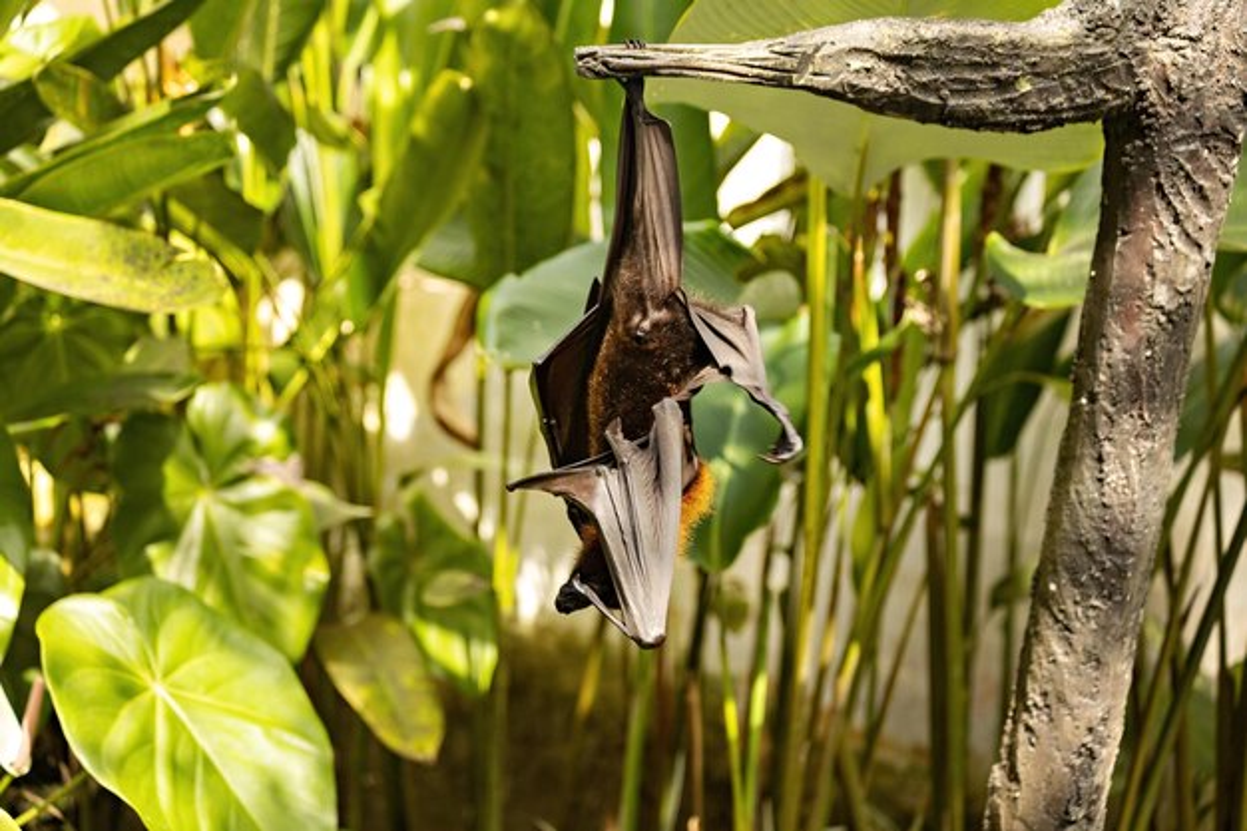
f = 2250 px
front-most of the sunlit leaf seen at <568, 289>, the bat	The bat.
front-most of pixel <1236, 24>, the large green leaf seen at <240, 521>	Pixel <1236, 24>.
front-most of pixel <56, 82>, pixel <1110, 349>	Pixel <1110, 349>.
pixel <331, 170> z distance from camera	2.46 m.
